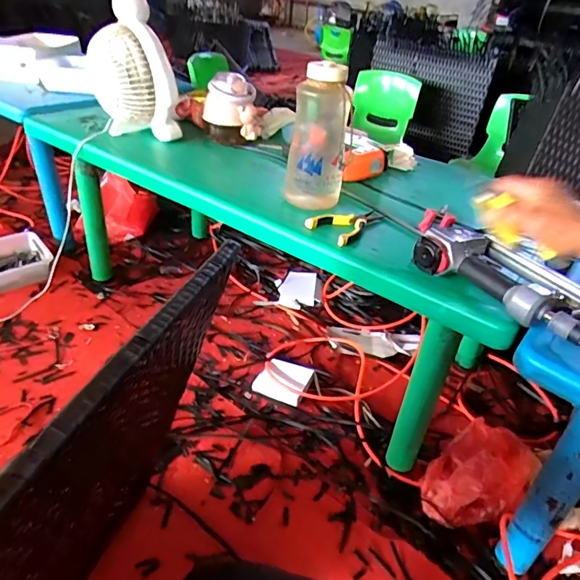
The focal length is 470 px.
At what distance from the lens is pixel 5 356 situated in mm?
1201

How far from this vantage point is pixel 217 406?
1103mm

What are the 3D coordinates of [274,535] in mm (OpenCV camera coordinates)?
(-29, 453, 862)

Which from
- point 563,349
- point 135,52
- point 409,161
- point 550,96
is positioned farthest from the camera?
point 550,96

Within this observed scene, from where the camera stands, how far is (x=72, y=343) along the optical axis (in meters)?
1.255

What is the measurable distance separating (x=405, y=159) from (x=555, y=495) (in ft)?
2.568

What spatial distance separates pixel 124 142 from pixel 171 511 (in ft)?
2.845

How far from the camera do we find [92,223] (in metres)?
1.413

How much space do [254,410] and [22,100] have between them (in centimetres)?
121.4

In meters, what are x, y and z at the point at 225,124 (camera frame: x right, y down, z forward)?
(-0.160, -0.411, 1.161)

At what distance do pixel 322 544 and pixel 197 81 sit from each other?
2.162 m

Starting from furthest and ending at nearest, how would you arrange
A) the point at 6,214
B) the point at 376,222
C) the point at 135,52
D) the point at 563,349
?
the point at 6,214 → the point at 135,52 → the point at 376,222 → the point at 563,349

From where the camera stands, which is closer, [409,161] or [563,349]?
[563,349]

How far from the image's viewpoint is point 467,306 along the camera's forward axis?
670 millimetres

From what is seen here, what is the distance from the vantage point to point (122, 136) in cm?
118.8

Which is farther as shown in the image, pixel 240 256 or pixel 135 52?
pixel 240 256

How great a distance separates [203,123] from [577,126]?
107.7cm

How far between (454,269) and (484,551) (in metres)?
0.566

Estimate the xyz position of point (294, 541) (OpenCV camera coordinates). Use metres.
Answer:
(0.008, 0.459, 0.855)

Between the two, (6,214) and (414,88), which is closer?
(6,214)

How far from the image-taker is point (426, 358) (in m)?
0.865

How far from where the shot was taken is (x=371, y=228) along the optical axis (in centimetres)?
84.4

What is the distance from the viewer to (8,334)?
1.267m
